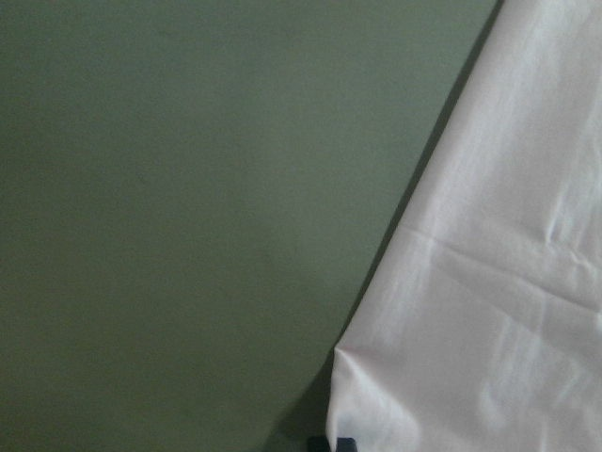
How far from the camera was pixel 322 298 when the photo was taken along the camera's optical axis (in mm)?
179

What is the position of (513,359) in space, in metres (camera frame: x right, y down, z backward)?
(0.085, 0.052, -0.175)

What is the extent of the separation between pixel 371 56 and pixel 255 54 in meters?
0.051

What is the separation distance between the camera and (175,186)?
0.184m

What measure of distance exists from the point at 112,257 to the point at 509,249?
16.4 centimetres

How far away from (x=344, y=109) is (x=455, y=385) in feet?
0.401

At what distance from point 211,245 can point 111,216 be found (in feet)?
0.142

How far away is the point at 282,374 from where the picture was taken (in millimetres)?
175

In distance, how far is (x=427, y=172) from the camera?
7.26 inches

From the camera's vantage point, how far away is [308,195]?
18.4 cm

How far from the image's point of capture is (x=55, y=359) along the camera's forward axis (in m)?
0.175

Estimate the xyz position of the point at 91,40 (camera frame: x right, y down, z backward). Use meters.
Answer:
(-0.092, -0.083, -0.191)

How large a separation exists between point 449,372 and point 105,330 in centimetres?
13.9

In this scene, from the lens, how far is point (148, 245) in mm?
181

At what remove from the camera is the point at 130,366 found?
0.175 meters

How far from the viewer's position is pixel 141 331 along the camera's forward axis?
0.177 metres

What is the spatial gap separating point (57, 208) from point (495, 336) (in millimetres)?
187

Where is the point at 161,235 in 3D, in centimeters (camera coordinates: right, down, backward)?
(-5.8, 0.3, -18.2)
